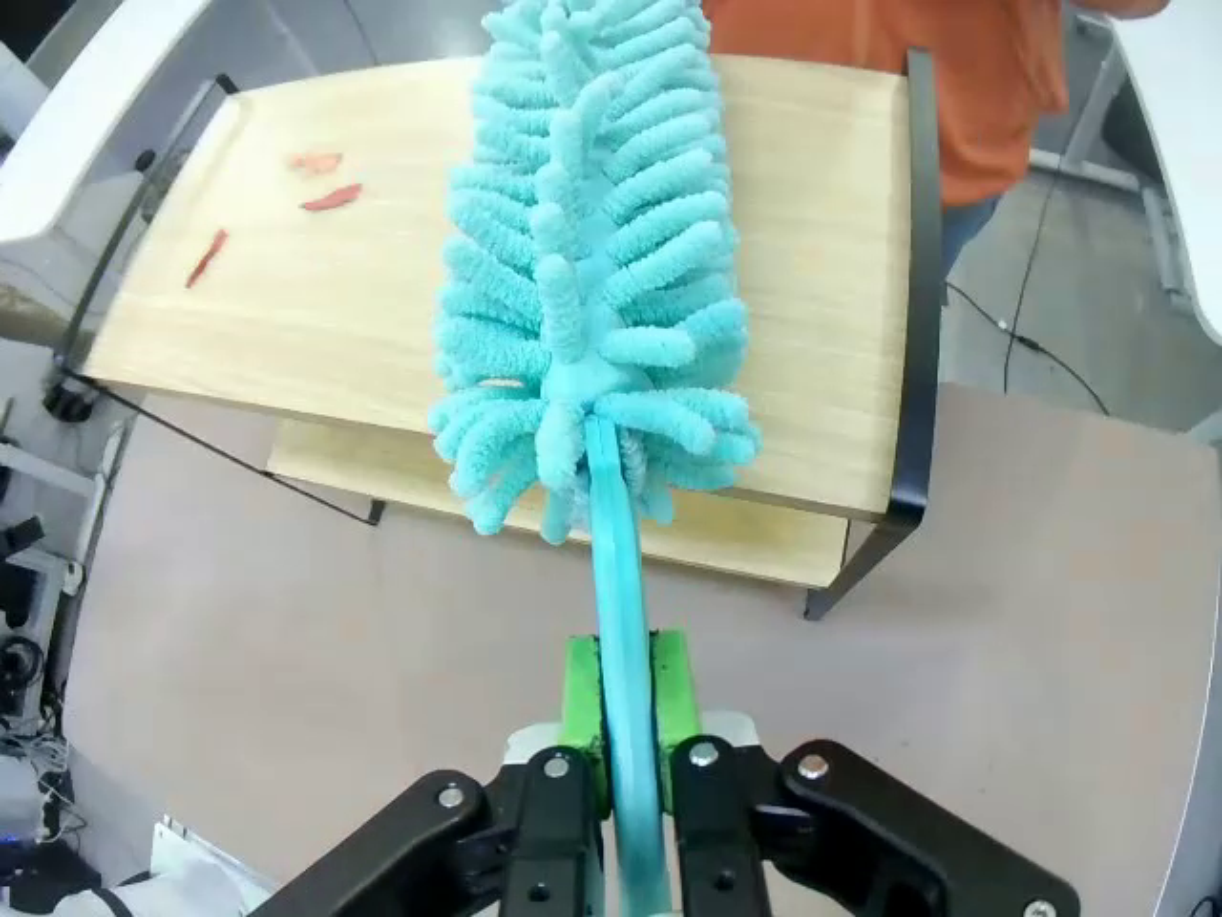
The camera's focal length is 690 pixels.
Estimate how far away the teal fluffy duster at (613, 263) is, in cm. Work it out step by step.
True span: about 7.1 cm
Edges: (450, 280), (731, 251)
Span in the image = sqrt((731 - 450)^2 + (280 - 251)^2) = 282 px
Distance from the camera = focal length * true span / span in the image = 690 * 7.1 / 282 = 17.4 cm
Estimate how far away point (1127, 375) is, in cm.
128.0
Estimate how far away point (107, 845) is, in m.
1.433
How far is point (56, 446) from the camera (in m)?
2.041
